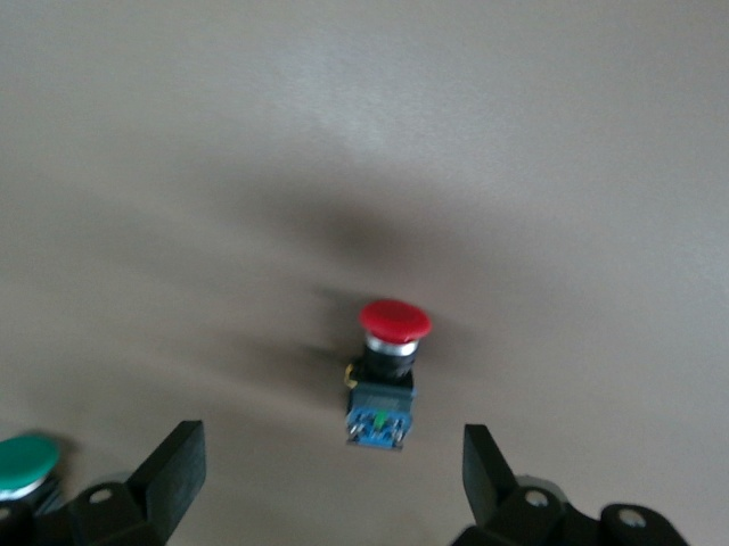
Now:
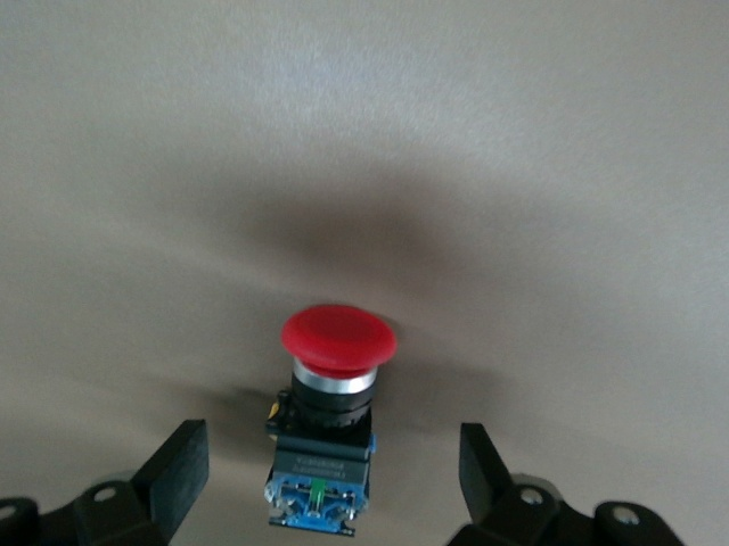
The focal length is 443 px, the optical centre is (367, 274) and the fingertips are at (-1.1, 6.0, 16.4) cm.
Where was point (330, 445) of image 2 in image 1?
[389, 388]
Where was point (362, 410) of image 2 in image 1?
[409, 366]
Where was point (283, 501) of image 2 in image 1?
[357, 426]
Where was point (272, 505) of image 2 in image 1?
[349, 430]
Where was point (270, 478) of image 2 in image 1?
[349, 410]
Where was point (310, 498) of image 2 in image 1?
[374, 425]
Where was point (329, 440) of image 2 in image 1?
[389, 385]
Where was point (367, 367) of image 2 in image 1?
[413, 338]
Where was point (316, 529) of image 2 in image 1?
[377, 446]
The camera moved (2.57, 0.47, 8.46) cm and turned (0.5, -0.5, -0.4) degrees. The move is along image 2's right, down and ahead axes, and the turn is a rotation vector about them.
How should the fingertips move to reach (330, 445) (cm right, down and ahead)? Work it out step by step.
In image 1: (389, 388)
Lens distortion: small
With the camera's turn undone = (389, 388) rotated by (-0.5, 0.5, 0.4) degrees = (392, 392)
Shift in x = 392 - 330 = 62 px
Pixels from centre = 392 - 367 = 25 px
Depth = (focal length · move right - pixels from centre · move ahead) / shift = (443 · 2.57 - 25 · 8.46) / 62 = (1138.51 - 211.5) / 62 = 927.01 / 62 = 15.0 cm
Right of the camera = (x - centre x) · depth / focal length = (330 - 367) · 15.0 / 443 = -1.3 cm
Down from the camera = (y - centre y) · depth / focal length = (445 - 274) · 15.0 / 443 = 5.8 cm
From the fingertips = (right, down, depth) - fingertips = (-1.3, 5.8, 15.0) - (-1.1, 6.0, 16.4) = (-0.2, -0.2, -1.4) cm
Is that point where the fingertips would close? yes
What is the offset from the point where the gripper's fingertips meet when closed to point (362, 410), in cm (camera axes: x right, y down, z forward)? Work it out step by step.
In image 1: (409, 366)
Lens distortion: small
With the camera's turn undone = (409, 366) rotated by (-0.5, 0.5, 0.4) degrees = (412, 370)
Shift in x = 412 - 362 = 50 px
Pixels from centre = 412 - 367 = 45 px
Depth = (focal length · move right - pixels from centre · move ahead) / shift = (443 · 2.57 - 45 · 8.46) / 50 = (1138.51 - 380.7) / 50 = 757.81 / 50 = 15.2 cm
Right of the camera = (x - centre x) · depth / focal length = (362 - 367) · 15.2 / 443 = -0.2 cm
Down from the camera = (y - centre y) · depth / focal length = (410 - 274) · 15.2 / 443 = 4.7 cm
From the fingertips = (right, down, depth) - fingertips = (-0.2, 4.7, 15.2) - (-1.1, 6.0, 16.4) = (0.9, -1.3, -1.2) cm
Is that point where the fingertips would close? maybe
